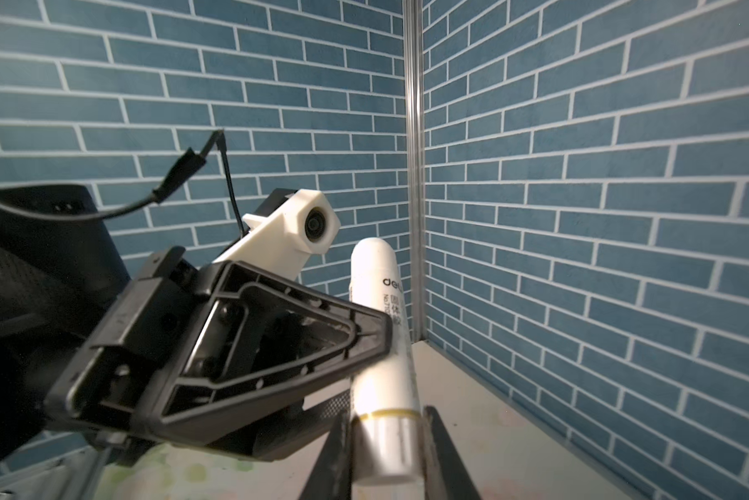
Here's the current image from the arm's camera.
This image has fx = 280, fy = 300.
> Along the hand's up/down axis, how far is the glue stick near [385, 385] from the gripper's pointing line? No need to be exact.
up: 1cm
